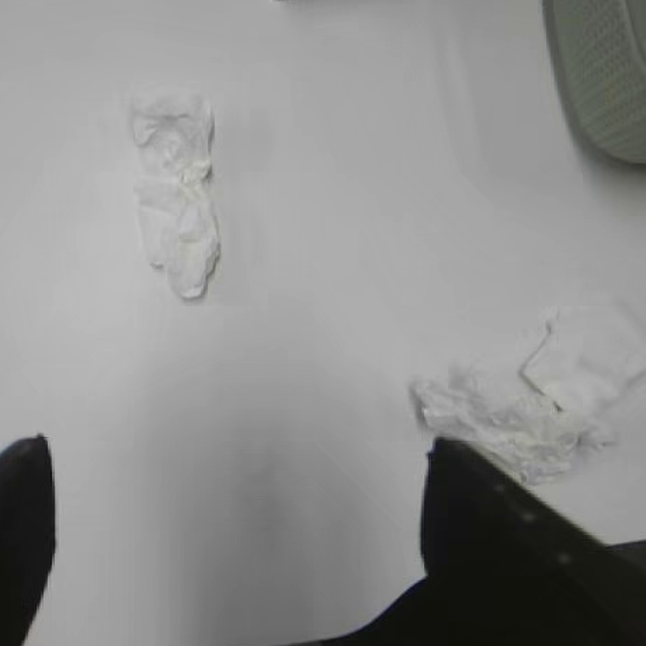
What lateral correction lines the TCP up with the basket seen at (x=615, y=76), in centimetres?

right: 17.0

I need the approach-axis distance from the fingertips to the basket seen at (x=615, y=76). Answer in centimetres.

22.5

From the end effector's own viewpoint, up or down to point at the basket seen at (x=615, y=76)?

up

